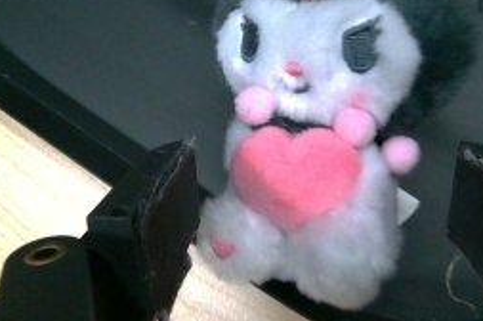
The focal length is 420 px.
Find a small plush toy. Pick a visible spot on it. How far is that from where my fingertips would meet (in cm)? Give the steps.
Where the fingertips would meet: pixel (322, 178), depth ≈ 11.2 cm
Small plush toy: pixel (315, 117), depth ≈ 10.4 cm
Forward = object depth - fingertip depth = 10.4 - 11.2 = -0.8 cm
Right of the fingertips ≈ -0.2 cm
Down from the fingertips ≈ -1.6 cm
Distance = √(forward² + right² + down²) = √((-0.8)² + (-0.2)² + (-1.6)²) = 1.8 cm
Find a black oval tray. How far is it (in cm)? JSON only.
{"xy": [29, 23], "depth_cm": 16.0}
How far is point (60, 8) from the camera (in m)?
0.159
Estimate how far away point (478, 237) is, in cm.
8.8
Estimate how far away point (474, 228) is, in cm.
9.0
